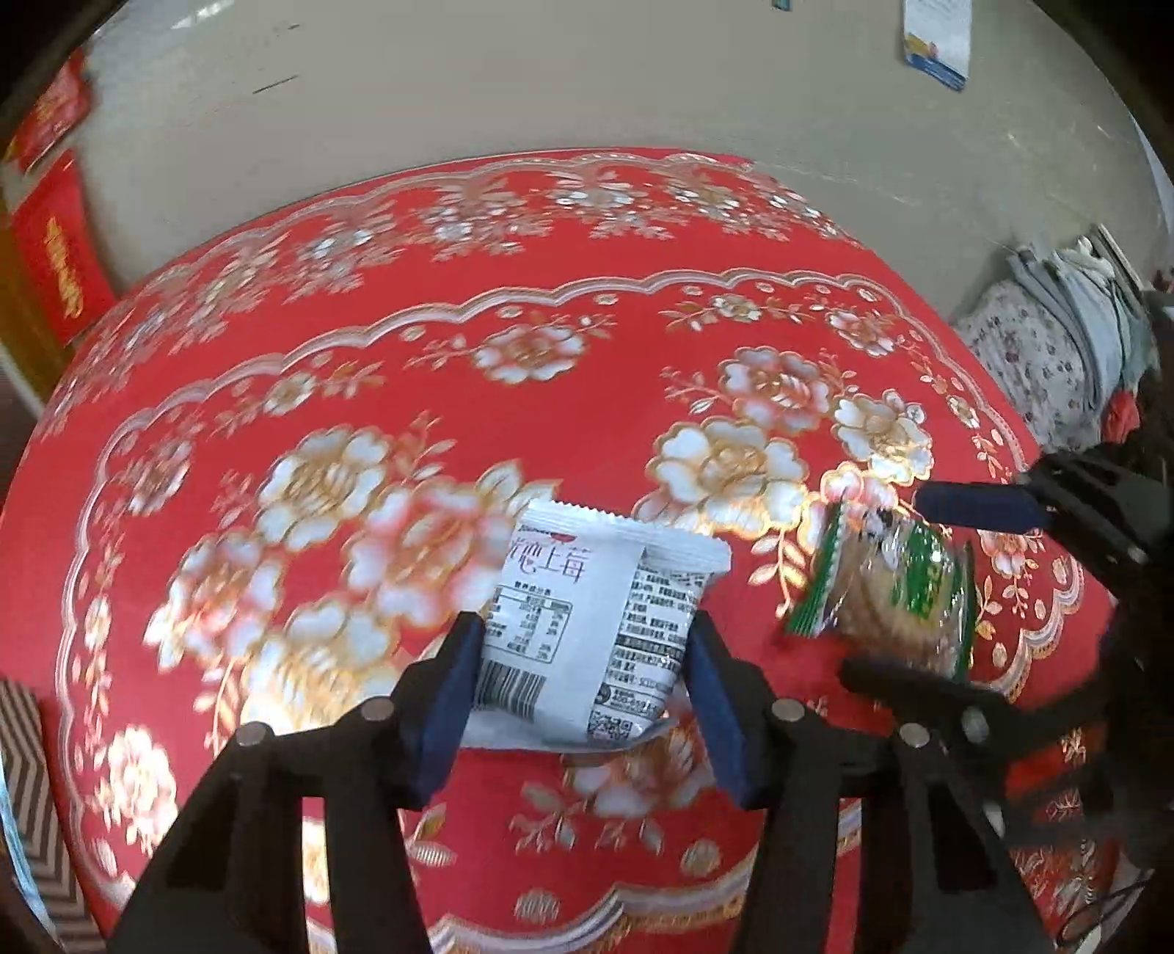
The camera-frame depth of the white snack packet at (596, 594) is 11.2cm.
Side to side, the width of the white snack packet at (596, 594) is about 5.0cm.
